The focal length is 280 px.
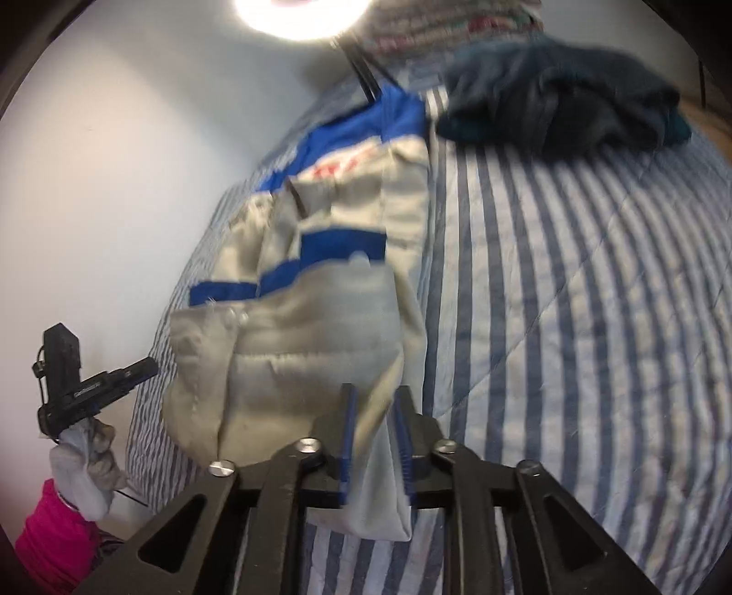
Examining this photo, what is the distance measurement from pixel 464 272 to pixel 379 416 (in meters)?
0.101

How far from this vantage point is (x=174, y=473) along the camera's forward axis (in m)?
0.237

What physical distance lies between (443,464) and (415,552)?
87 millimetres

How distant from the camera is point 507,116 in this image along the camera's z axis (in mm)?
192

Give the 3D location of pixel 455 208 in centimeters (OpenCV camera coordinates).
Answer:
(6.9, -8.0, 19.6)

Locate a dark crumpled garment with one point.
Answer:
(562,109)

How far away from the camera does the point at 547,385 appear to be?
0.112 metres

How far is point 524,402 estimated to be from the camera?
115mm

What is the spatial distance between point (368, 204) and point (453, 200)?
0.085m

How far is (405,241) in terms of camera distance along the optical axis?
20.1 cm

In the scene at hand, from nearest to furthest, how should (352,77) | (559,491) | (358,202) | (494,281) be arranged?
(559,491) → (494,281) → (358,202) → (352,77)

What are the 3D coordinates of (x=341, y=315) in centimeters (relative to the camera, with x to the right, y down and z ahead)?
(-1.1, 0.1, 13.7)

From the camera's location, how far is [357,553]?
0.381 ft

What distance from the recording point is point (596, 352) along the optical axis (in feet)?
0.343

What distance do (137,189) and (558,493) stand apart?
69.5 cm

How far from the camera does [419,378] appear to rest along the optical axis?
0.144m

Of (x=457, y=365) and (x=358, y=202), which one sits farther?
(x=358, y=202)

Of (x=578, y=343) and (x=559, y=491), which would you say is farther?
(x=578, y=343)
